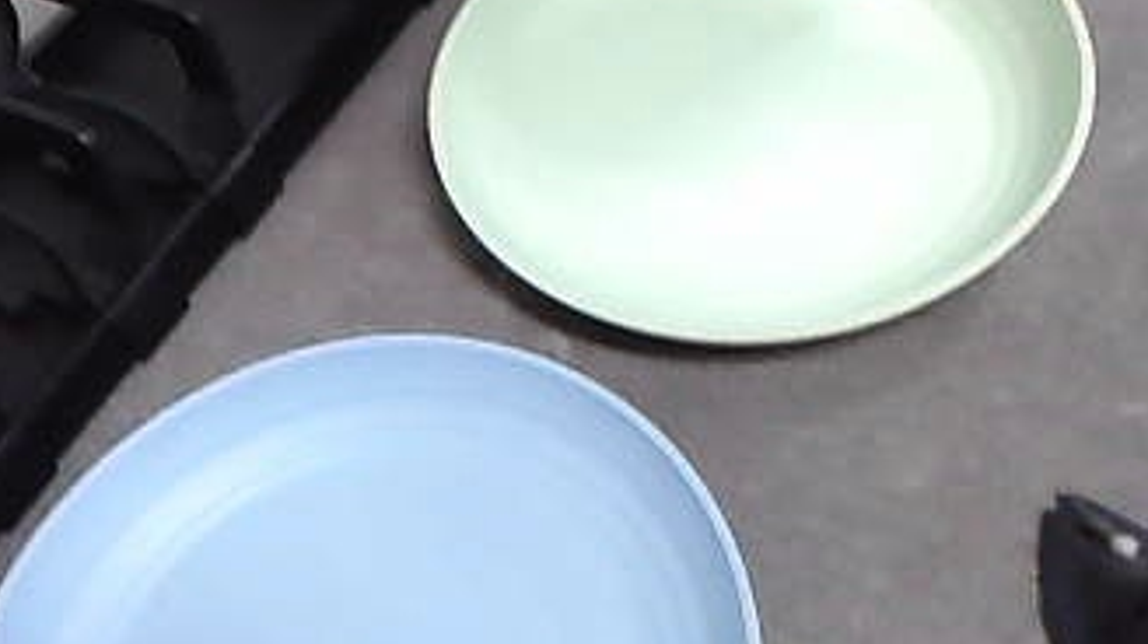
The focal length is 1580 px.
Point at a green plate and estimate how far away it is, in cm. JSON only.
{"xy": [719, 127], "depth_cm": 50.1}
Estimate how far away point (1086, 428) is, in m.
0.417
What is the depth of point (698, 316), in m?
0.454
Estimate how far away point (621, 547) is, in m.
0.408
